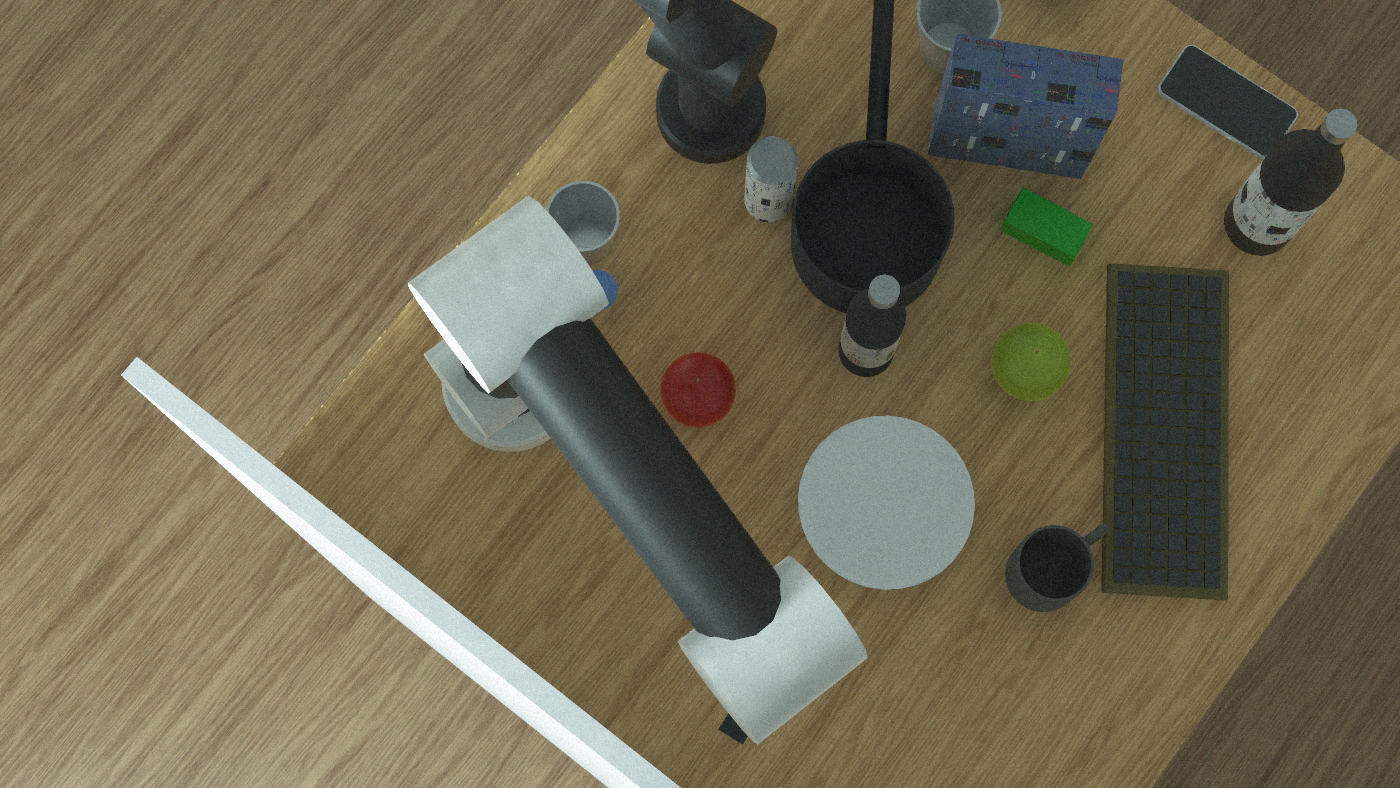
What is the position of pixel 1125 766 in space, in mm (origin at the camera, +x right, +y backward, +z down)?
(437, -2129, 383)

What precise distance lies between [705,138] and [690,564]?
0.706 meters

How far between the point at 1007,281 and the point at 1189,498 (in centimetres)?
30.3

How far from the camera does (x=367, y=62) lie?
3.232 m

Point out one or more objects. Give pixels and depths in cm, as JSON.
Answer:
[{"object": "bottle", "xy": [1289, 185], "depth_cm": 207.0}, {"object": "keyboard", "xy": [1166, 432], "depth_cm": 219.4}]

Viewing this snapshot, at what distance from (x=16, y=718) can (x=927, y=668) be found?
149.7 cm

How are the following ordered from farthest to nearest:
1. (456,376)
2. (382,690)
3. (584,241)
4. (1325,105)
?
1. (1325,105)
2. (382,690)
3. (584,241)
4. (456,376)

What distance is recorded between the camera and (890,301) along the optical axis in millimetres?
2005

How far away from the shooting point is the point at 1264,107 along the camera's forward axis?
2.289m

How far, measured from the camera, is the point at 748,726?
1701mm

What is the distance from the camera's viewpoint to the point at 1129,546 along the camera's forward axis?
85.37 inches

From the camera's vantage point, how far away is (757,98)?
7.424ft

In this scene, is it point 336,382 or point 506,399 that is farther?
point 336,382

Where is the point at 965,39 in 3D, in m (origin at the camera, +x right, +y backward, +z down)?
(0.269, -2.101, -0.360)

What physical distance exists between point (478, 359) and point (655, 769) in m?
0.359

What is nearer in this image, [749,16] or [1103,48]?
[749,16]

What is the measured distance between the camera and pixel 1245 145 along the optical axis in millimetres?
2279

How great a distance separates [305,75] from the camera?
3227 mm
